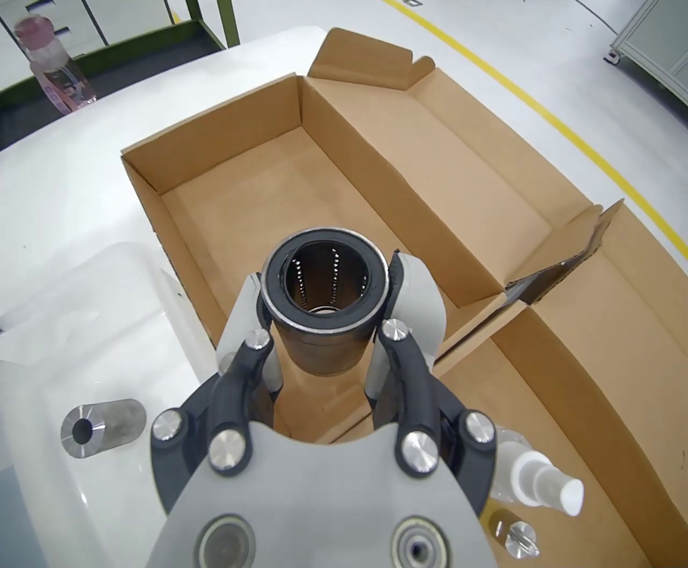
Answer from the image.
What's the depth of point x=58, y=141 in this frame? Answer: Around 345 mm.
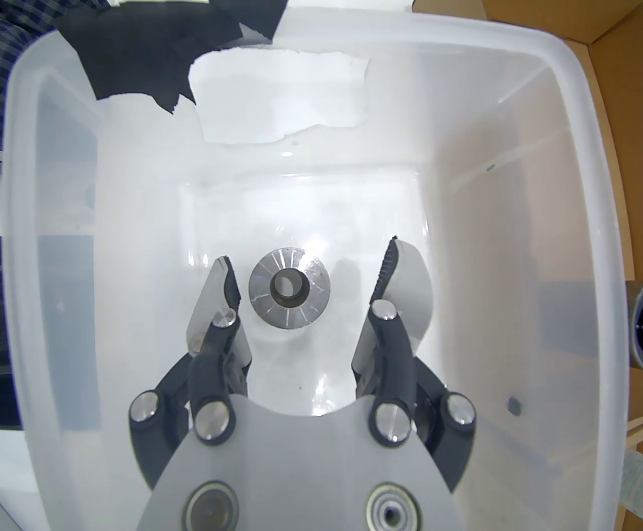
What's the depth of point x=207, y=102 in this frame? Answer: Around 97 mm.
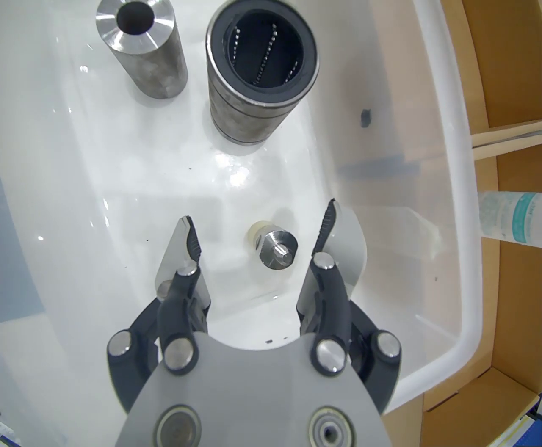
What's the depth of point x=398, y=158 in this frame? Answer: Around 103 mm.
